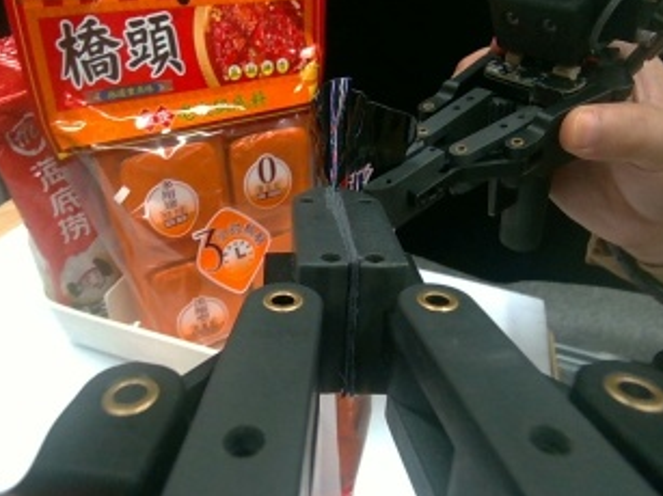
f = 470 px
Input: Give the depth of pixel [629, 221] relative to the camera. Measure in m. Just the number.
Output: 0.259
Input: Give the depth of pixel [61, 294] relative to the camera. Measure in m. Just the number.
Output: 0.308
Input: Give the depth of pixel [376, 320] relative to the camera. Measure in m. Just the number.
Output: 0.090
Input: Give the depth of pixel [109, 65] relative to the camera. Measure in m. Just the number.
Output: 0.244
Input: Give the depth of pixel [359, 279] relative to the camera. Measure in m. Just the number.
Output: 0.088
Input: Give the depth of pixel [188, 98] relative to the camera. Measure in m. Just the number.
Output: 0.273
